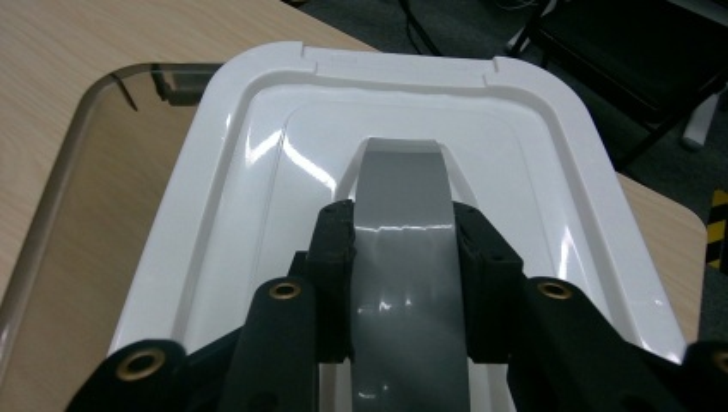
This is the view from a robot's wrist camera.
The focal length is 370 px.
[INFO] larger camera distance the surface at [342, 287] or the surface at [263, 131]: The surface at [263, 131]
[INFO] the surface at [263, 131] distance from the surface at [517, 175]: 133 millimeters
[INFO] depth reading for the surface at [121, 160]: 233 millimeters
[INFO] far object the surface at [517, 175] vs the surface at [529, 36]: The surface at [529, 36]
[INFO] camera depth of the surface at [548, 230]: 179 millimeters
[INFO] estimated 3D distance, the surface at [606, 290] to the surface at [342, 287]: 143 millimeters
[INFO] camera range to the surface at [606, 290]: 163 millimeters
